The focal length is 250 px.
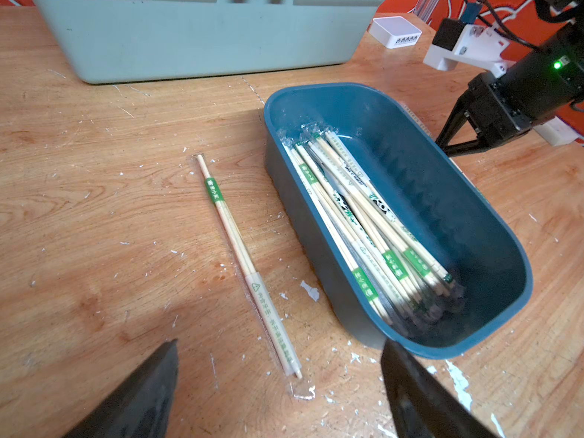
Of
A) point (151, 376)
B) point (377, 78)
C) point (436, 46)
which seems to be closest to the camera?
point (151, 376)

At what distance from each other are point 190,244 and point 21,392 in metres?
0.126

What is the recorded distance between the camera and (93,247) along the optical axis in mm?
188

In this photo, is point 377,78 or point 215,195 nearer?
point 215,195

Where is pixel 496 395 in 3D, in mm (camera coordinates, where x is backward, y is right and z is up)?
(-217, 165, -134)

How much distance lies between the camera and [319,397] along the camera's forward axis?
0.182 meters

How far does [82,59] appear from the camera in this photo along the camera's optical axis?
23.8 centimetres

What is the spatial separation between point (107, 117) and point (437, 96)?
499 millimetres

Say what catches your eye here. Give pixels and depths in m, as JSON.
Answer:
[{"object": "dark blue storage box", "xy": [438, 196], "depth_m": 0.267}]

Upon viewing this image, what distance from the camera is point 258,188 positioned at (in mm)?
257

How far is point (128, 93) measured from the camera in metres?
0.275

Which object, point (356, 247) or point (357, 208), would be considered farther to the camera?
point (357, 208)

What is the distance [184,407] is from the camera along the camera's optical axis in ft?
0.518

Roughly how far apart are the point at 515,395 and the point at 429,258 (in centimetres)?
11.7

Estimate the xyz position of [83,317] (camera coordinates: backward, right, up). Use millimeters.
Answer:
(-165, -144, -64)

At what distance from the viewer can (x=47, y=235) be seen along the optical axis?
183 mm

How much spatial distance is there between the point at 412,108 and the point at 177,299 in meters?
0.420

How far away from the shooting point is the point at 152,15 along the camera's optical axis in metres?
0.234
